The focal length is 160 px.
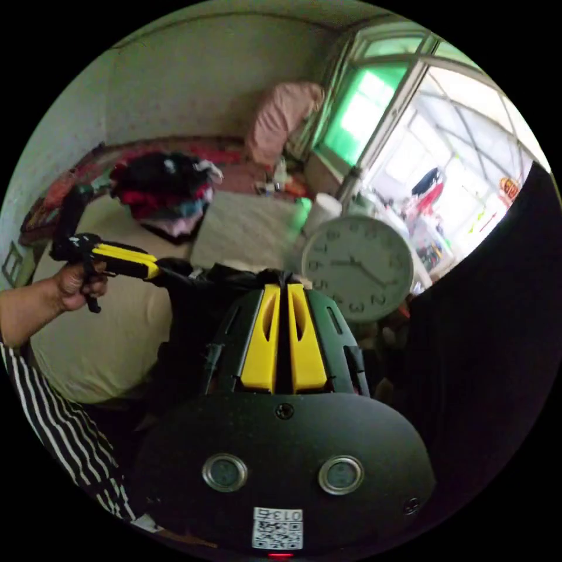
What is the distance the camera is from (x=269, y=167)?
1378 mm
